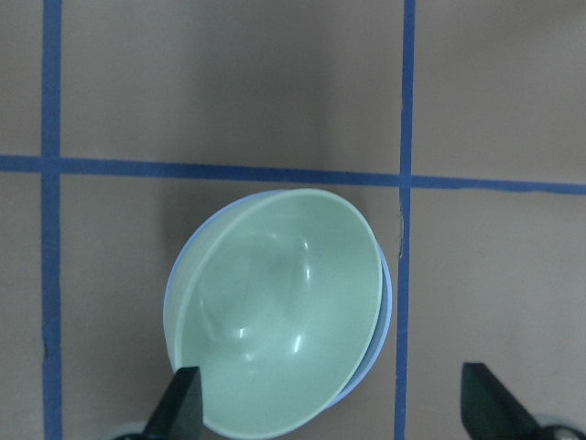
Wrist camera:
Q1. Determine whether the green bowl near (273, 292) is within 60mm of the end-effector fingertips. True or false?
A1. false

